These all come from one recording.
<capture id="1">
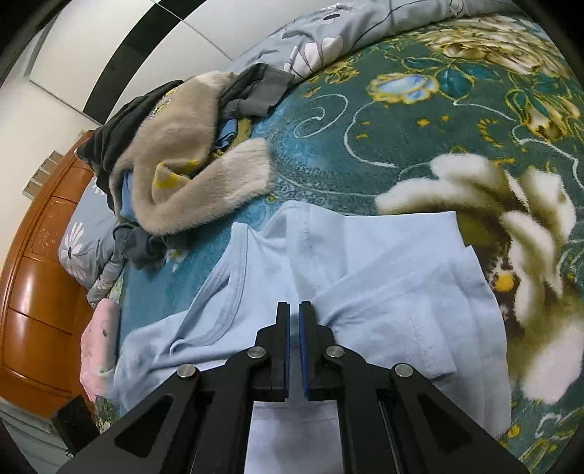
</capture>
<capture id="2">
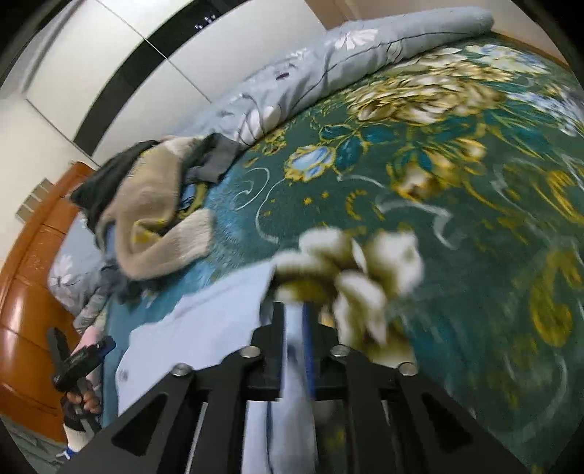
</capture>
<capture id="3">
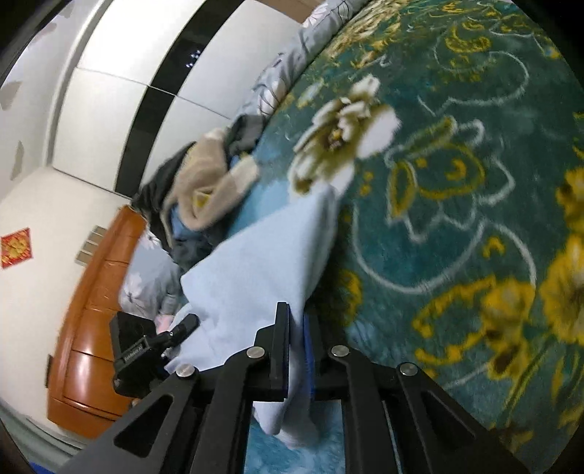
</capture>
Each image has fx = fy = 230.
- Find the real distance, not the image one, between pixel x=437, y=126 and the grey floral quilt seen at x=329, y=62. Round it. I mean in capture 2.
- That's roughly 27 cm.
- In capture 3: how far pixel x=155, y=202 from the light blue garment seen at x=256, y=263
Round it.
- They're about 51 cm apart.
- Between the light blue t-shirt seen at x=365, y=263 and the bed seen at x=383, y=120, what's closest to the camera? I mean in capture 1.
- The light blue t-shirt is in front.
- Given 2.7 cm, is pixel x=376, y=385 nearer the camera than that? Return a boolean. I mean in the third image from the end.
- False
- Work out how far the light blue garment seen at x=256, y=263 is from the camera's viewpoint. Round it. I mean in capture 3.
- Close to 16 cm.
